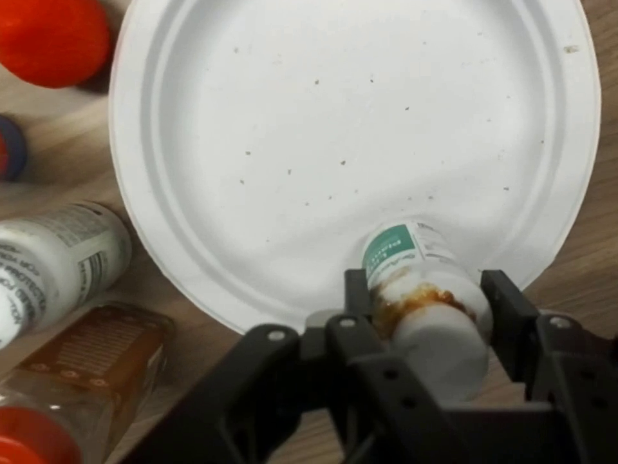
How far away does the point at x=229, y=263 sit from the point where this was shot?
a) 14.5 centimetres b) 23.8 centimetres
b) 23.8 centimetres
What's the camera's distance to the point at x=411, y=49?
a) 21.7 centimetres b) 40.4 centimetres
a) 21.7 centimetres
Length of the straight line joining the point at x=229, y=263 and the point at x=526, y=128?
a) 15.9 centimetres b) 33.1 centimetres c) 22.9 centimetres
a) 15.9 centimetres
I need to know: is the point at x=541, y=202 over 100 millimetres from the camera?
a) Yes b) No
a) Yes
